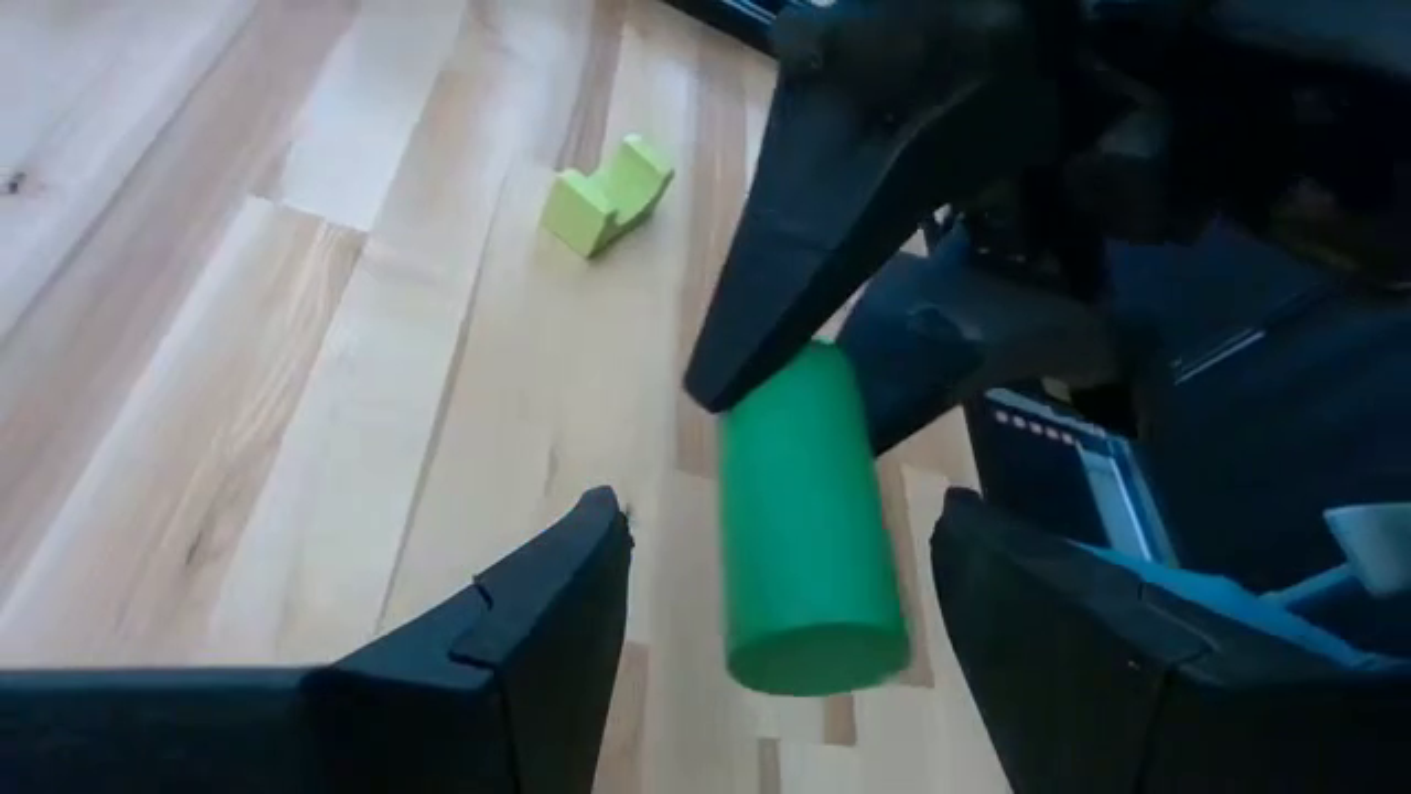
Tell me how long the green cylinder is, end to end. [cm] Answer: ~5.7 centimeters
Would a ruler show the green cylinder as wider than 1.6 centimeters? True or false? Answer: true
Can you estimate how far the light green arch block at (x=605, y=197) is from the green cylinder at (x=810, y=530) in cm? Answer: ~24.5 centimeters
